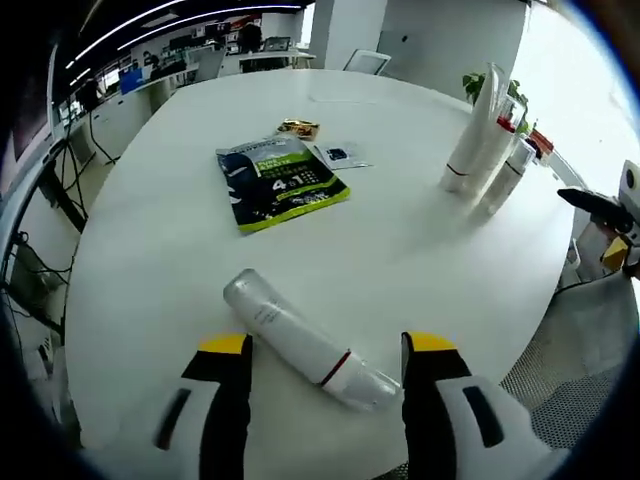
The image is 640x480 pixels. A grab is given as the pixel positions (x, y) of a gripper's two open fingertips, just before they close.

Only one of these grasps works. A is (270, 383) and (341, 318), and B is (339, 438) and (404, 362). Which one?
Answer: A

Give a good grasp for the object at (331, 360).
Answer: [[278, 377], [329, 321]]

